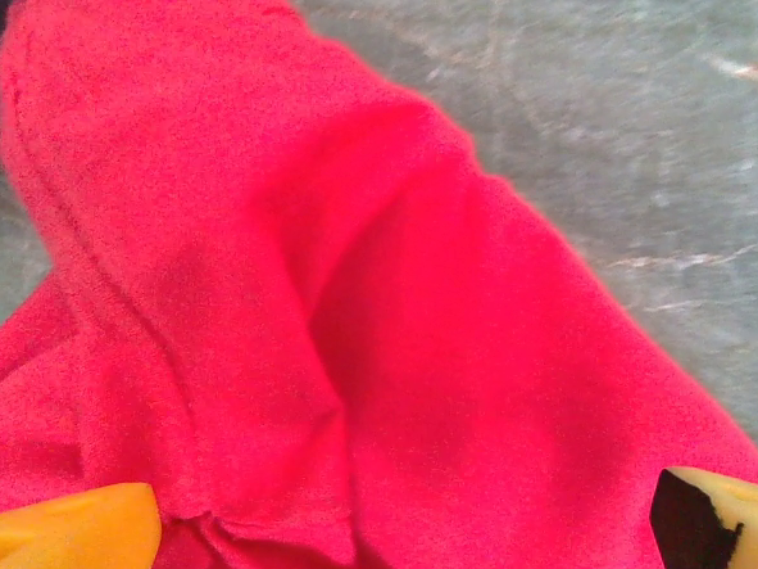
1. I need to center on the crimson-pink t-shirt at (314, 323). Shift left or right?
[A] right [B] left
B
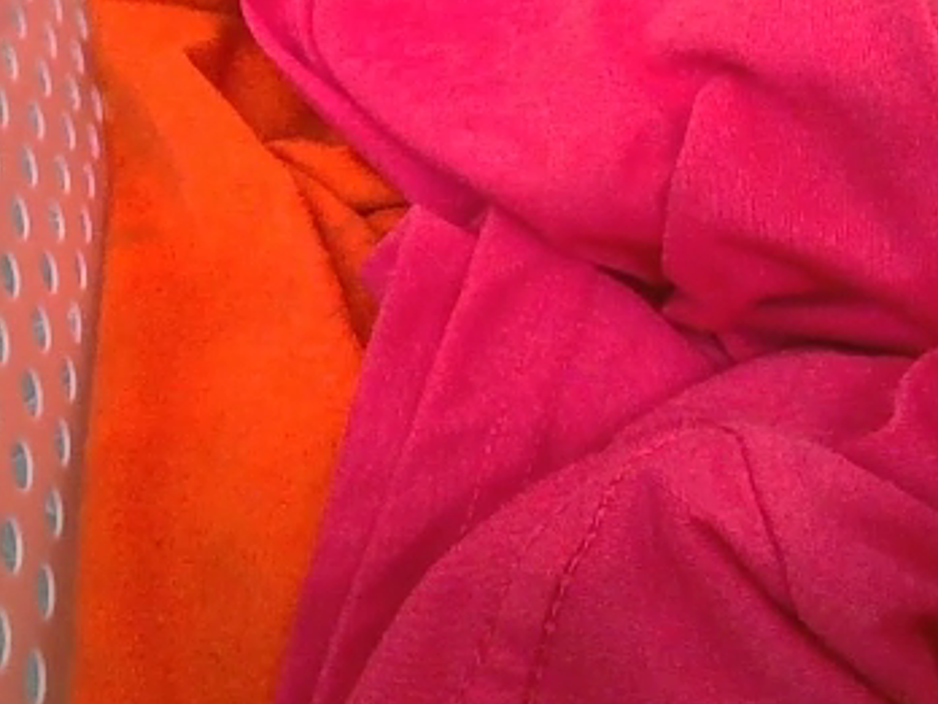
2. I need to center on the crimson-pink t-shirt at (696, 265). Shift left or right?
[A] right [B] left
A
